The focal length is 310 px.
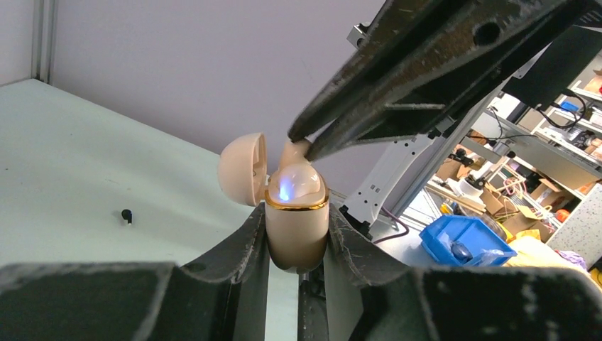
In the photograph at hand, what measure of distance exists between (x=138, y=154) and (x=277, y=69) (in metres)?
0.378

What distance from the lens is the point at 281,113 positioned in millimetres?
812

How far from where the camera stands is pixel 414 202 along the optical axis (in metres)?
1.146

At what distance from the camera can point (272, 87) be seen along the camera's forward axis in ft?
2.558

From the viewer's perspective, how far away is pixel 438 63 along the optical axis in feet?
0.380

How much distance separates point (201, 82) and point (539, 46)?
0.757 metres

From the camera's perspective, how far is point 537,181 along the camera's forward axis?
389.6cm

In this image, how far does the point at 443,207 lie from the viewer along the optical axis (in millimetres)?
1293

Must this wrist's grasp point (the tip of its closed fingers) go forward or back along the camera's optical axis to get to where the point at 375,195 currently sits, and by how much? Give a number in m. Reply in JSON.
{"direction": "forward", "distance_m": 0.381}

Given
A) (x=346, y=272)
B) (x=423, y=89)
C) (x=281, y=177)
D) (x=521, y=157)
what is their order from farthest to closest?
(x=521, y=157) → (x=423, y=89) → (x=281, y=177) → (x=346, y=272)

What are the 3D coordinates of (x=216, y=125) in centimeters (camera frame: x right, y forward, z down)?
(-23.4, 82.8, -12.3)

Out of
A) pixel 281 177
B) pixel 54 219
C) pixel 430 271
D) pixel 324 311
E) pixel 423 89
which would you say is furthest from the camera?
pixel 324 311

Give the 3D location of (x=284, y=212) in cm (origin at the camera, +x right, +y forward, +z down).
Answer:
(-0.6, 9.7, 1.3)

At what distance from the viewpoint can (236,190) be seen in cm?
9.7

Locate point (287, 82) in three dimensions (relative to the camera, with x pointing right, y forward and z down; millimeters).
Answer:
(-41, 773, -224)

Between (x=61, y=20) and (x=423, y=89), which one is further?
(x=61, y=20)

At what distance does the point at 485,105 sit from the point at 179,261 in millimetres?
787

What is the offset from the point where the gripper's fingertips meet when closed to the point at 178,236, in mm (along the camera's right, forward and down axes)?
(-217, 384, 97)

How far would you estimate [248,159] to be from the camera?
98mm

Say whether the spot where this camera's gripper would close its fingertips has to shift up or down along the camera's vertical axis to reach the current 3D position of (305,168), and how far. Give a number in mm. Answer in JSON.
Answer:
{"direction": "up", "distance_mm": 20}

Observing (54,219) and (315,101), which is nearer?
(315,101)

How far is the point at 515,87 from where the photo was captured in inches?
32.84

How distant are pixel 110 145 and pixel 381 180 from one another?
1.846ft

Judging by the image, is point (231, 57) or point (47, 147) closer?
point (47, 147)

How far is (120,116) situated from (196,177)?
0.878 ft

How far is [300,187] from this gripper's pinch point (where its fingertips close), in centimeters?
4.9

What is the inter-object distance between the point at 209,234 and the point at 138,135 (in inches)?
13.05
